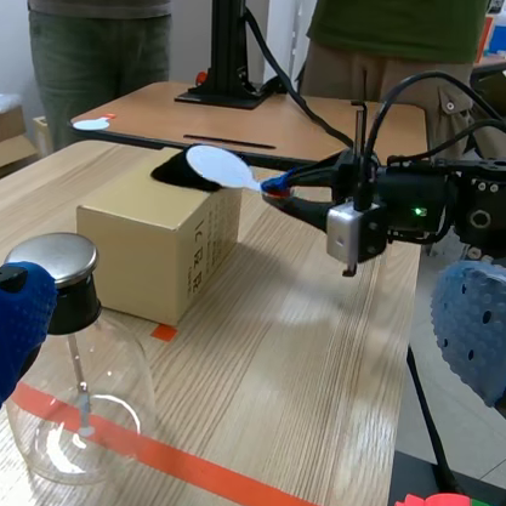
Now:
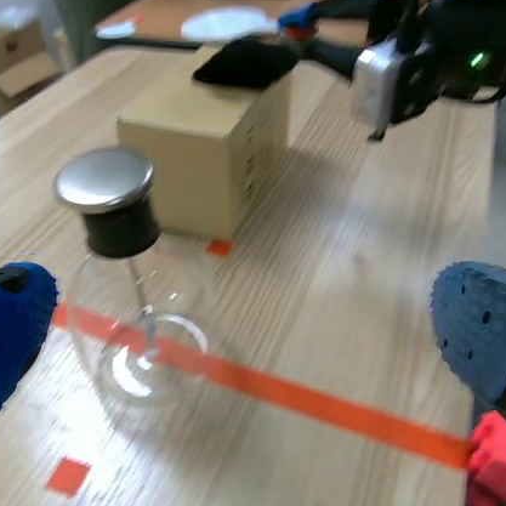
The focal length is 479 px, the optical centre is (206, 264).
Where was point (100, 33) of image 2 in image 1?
[76, 125]
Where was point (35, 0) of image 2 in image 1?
[21, 88]
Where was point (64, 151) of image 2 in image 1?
[27, 230]
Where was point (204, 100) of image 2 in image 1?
[159, 195]
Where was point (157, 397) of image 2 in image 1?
[86, 476]
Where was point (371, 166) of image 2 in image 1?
[311, 265]
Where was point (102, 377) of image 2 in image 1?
[34, 454]
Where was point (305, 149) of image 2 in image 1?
[252, 246]
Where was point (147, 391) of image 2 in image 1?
[77, 470]
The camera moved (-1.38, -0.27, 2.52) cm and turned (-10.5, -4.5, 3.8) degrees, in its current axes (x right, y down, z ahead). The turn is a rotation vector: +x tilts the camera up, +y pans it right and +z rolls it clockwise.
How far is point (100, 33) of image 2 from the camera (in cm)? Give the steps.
Same point in image 1: (76, 125)
Lens distortion: small
With the camera's turn undone = (76, 125) rotated by (10.5, 4.5, -3.8) degrees = (96, 36)
Shift in x = 96 - 100 = -4 px, too small to triangulate
Depth by eye ~ 83.5 cm
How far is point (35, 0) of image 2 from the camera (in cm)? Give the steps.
Same point in image 1: (21, 88)
Lens distortion: small
With the camera's turn undone = (21, 88) rotated by (10.5, 4.5, -3.8) degrees = (34, 0)
Shift in x = 34 - 35 = -1 px, too small to triangulate
Depth by eye ~ 224.1 cm
